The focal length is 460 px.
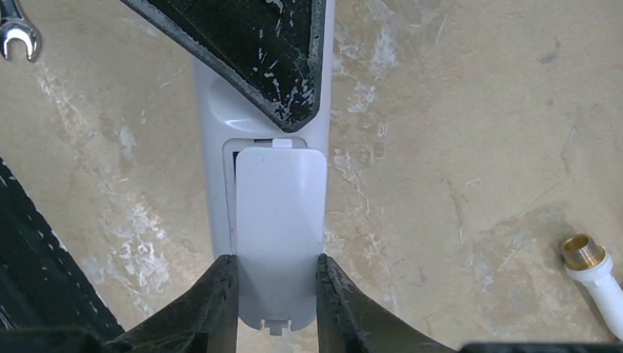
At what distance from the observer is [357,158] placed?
0.980 feet

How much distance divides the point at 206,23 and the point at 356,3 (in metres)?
0.19

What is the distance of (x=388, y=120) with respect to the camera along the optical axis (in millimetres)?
298

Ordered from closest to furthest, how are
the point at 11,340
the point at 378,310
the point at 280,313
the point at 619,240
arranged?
the point at 11,340, the point at 378,310, the point at 280,313, the point at 619,240

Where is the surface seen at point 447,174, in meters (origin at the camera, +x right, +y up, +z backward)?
(0.089, 0.001, -0.307)

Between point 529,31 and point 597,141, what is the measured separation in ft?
0.29

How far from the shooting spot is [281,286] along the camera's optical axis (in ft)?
0.47

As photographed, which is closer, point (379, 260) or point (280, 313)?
point (280, 313)

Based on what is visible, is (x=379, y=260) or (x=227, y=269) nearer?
(x=227, y=269)

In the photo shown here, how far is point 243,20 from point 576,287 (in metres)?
0.32

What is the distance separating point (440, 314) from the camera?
1.049 ft

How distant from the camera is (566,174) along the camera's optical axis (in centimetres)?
31.7

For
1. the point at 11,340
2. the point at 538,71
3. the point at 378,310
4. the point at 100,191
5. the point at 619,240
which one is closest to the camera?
the point at 11,340

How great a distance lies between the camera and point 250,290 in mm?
143

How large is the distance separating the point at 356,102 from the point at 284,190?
0.553 ft

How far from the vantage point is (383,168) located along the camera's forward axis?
30.2 centimetres

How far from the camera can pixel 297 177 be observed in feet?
0.45

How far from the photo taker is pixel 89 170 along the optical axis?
0.921 ft

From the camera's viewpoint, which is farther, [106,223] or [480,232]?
[480,232]

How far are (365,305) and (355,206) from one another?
20.6 centimetres

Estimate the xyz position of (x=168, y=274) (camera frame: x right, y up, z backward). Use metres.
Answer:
(-0.094, -0.065, -0.295)

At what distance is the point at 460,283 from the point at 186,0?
0.27 meters

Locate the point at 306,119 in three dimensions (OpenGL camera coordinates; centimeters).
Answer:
(-0.2, 1.7, -13.5)
